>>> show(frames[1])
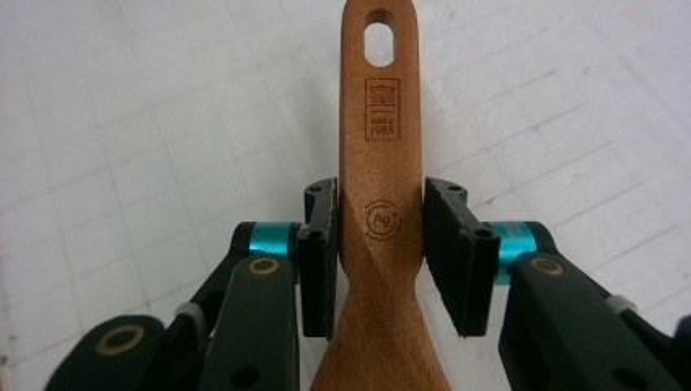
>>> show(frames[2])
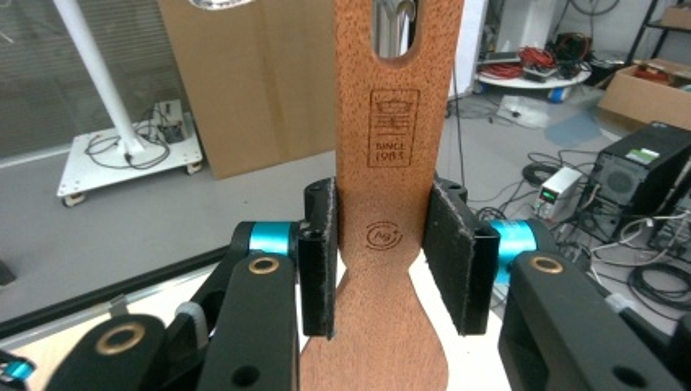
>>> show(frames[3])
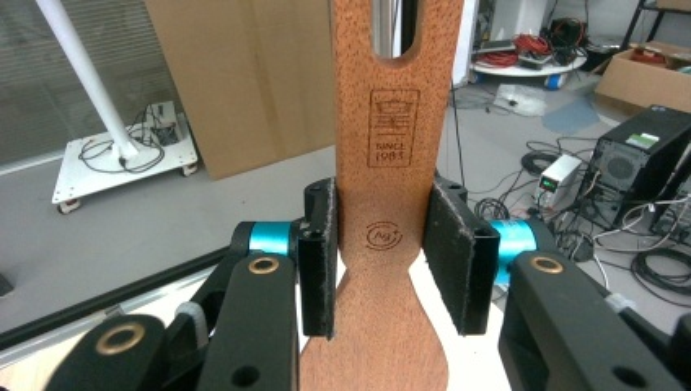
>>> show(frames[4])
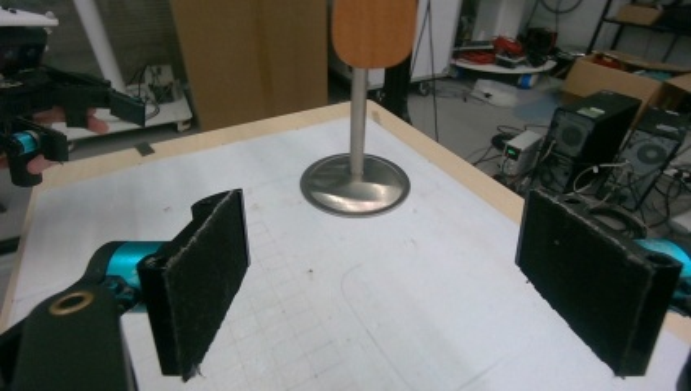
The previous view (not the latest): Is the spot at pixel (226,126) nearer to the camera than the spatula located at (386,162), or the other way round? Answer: spatula located at (386,162)
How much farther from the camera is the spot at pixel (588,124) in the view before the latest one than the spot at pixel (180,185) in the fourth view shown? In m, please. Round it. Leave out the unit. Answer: 1.51
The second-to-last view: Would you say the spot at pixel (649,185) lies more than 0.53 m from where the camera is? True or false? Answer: true
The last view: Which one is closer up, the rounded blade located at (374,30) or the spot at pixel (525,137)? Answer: rounded blade located at (374,30)
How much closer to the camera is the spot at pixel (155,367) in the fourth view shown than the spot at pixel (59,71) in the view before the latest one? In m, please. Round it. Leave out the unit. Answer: 1.63
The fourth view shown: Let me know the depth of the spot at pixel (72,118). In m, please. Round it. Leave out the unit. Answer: 0.34
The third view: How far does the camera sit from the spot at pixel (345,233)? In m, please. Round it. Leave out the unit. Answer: 0.10
